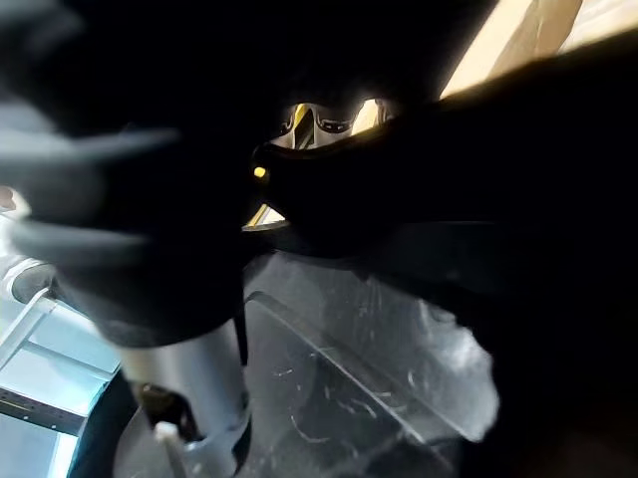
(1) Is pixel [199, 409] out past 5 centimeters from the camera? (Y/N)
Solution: Y
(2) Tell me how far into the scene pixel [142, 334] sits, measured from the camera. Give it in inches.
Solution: 2.4 inches
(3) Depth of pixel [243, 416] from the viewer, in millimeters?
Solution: 79 millimeters
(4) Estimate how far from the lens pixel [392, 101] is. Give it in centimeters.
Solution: 6.3 centimeters
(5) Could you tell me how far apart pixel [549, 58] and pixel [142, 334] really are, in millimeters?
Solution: 102 millimeters
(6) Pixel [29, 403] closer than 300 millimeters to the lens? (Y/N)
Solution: N
